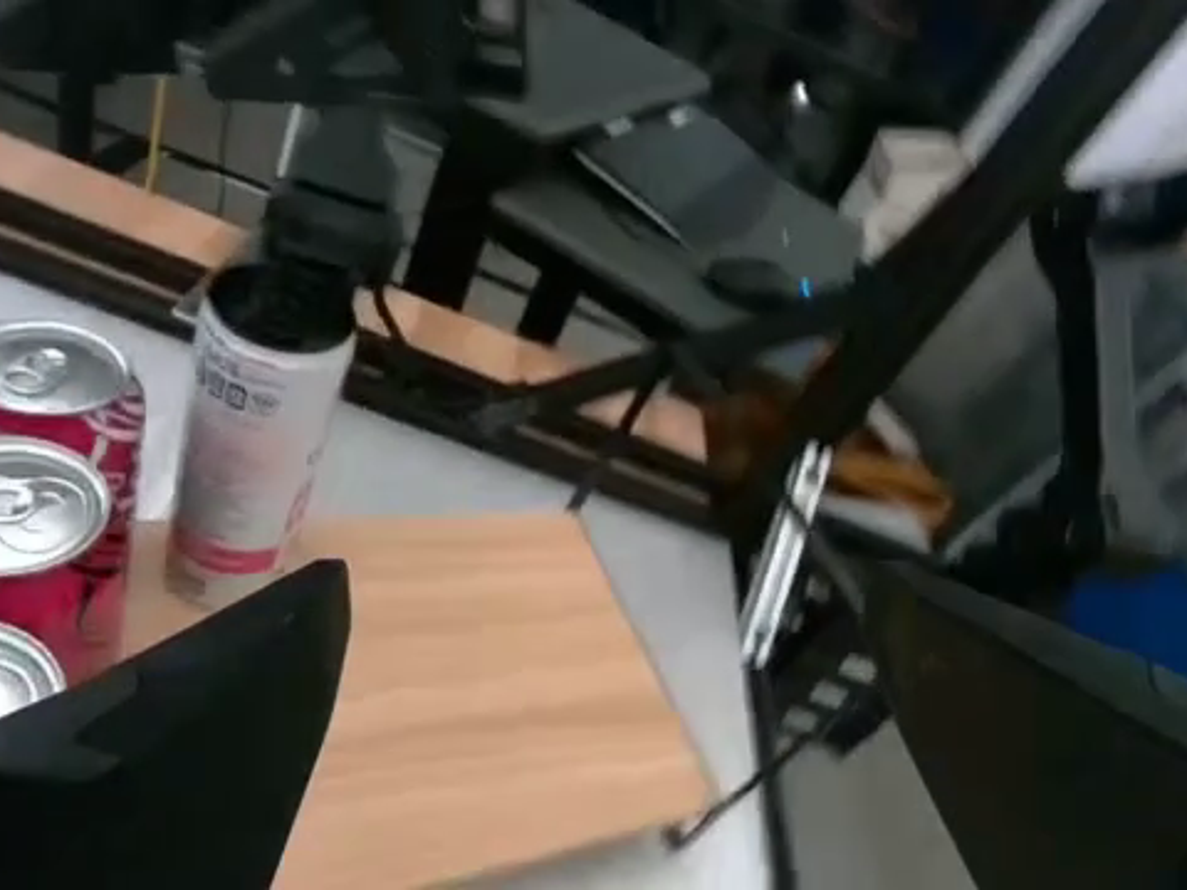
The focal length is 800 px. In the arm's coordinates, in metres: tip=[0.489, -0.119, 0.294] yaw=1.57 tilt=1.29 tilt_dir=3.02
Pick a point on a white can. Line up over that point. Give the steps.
White can: at (258, 423)
Going straight down, the gripper lands: below the picture
Offset right in the picture ≈ -0.068 m
Offset up in the picture ≈ 0.166 m
Picture right, in the arm's axes = (cos(yaw), sin(yaw)) = (cos(1.57), sin(1.57)) = (0.001, 1.000)
Picture up, in the arm's axes = (-sin(yaw), cos(yaw)) = (-1.000, 0.001)
Move = offset right × picture right + offset up × picture up = -0.068 × (0.001, 1.000) + 0.166 × (-1.000, 0.001) = (-0.166, -0.068) m
Target = tip + move = (0.489, -0.119) + (-0.166, -0.068) = (0.323, -0.187) m
Length of the move = √((-0.166)² + (-0.068)²) = 0.179 m
Lined up before moving (within 0.02 m)? 0.179 ≥ 0.02, so no
